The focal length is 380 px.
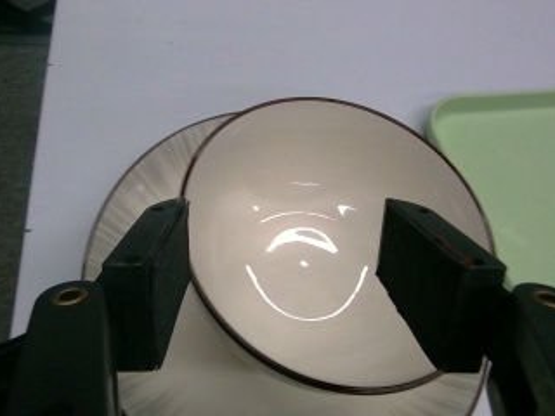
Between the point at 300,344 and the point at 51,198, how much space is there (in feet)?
0.49

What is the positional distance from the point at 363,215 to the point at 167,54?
179mm

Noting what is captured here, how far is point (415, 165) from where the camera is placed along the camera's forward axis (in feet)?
0.57

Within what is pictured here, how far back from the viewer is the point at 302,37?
0.30 meters

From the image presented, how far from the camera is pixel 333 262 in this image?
0.641 ft

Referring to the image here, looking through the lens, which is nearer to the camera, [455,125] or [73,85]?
[73,85]

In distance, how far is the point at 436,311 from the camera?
8.2cm

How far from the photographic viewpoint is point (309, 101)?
16.5 cm

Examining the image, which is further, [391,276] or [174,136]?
[174,136]

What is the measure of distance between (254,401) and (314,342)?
0.04 metres

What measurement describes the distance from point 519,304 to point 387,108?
0.23 metres

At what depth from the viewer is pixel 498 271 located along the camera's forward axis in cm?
7.3

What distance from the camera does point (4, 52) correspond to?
0.94 metres

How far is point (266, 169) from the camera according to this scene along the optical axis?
179mm

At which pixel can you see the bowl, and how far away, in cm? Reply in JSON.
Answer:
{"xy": [316, 278], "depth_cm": 19.1}

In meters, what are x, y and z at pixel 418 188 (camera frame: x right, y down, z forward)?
(0.063, -0.009, 0.175)

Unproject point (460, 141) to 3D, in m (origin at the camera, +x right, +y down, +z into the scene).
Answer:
(0.126, -0.046, 0.269)

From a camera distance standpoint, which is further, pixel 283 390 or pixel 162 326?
pixel 283 390

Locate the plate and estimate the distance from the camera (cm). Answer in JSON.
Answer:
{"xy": [132, 196], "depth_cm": 17.6}
